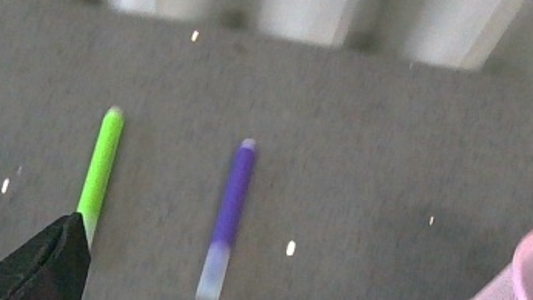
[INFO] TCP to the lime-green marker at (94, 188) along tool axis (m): 0.272
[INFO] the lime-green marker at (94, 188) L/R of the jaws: left
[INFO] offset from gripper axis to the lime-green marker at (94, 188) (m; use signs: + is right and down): [-0.135, 0.195]
